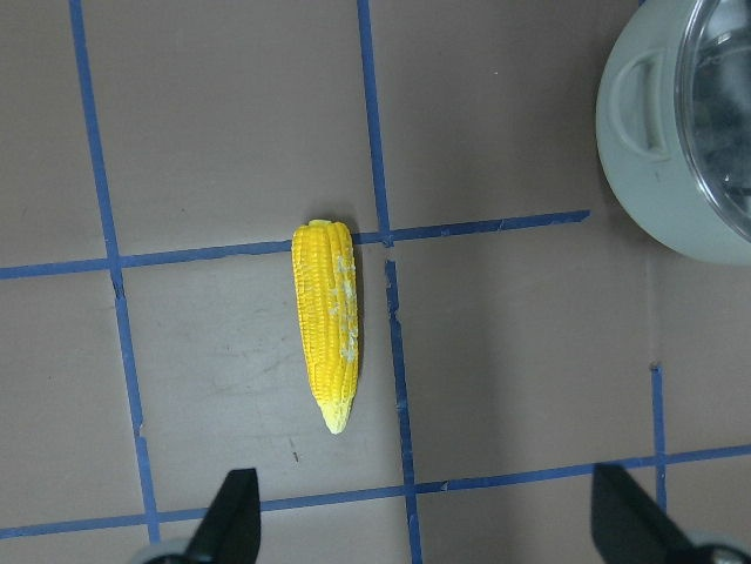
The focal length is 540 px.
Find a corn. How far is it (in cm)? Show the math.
Location: (322, 243)
Edges: (318, 219), (342, 431)
Apparent size = sqrt((342 - 318)^2 + (431 - 219)^2) = 213 px
Physical size ≈ 18.9 cm
Depth = focal length * physical size / apparent size = 540 * 18.9 / 213 = 47.9 cm
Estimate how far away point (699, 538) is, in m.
0.533
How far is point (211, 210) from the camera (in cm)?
48.1
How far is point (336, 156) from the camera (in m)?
0.480
